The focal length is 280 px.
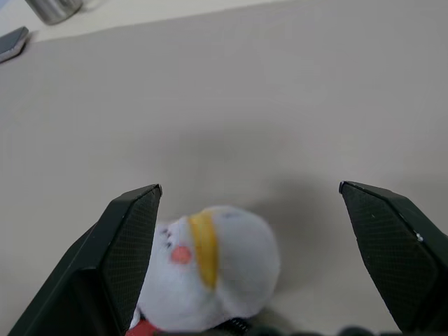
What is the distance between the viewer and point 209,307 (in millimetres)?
120

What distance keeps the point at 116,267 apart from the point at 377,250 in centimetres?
7.3

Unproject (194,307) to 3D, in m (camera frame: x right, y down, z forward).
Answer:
(-0.011, 0.061, 0.119)

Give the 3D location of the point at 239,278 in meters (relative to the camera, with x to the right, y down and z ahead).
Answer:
(0.009, 0.049, 0.122)

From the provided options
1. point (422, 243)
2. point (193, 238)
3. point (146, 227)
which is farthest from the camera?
point (193, 238)

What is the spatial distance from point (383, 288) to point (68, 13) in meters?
0.53

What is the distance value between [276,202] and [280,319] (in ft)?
0.19

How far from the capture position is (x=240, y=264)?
0.12 meters

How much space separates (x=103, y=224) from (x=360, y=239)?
0.262 feet

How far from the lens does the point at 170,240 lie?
132 millimetres

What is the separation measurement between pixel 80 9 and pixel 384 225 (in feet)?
1.68

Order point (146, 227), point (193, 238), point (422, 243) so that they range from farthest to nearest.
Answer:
point (193, 238) → point (146, 227) → point (422, 243)

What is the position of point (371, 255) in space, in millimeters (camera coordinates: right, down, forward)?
(46, 27, 84)

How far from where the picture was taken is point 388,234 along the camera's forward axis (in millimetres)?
76

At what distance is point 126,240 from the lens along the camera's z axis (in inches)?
2.79

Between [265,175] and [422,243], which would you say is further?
[265,175]

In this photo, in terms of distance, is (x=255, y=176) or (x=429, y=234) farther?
(x=255, y=176)

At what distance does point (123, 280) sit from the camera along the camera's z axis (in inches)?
2.70

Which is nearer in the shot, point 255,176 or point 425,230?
point 425,230

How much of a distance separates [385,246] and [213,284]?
2.84 inches

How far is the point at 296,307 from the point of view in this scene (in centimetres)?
12.2

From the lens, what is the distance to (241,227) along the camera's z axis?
0.431ft

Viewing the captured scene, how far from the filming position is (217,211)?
14.4 centimetres
